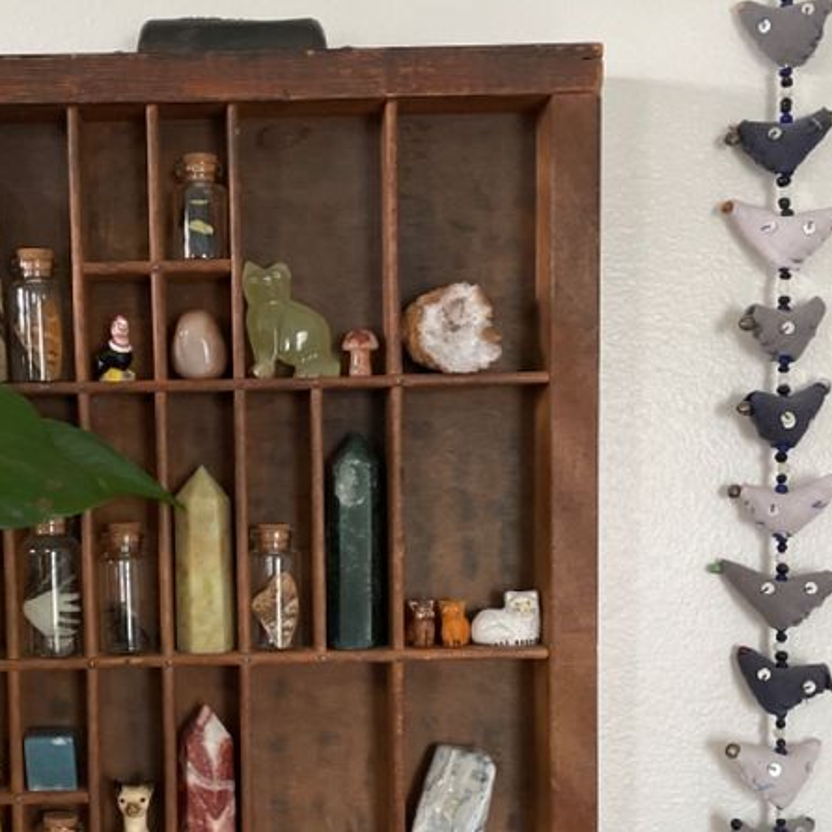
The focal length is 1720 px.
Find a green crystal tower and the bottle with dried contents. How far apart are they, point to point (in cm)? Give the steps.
Green crystal tower: pixel (355, 545), depth ~ 68.7 cm
Bottle with dried contents: pixel (51, 592), depth ~ 68.8 cm
Difference across the image ~ 12.3 cm
Depth difference = 68.8 - 68.7 = 0.1 cm
Distance = sqrt(difference across the image**2 + depth difference**2) = sqrt(12.3**2 + 0.1**2) = 12.3 cm
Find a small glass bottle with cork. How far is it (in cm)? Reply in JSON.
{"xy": [124, 590], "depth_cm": 69.9}
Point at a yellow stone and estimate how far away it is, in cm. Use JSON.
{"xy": [204, 568], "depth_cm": 68.8}
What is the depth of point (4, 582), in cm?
68.7
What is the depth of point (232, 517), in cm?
70.2
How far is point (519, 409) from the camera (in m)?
0.72
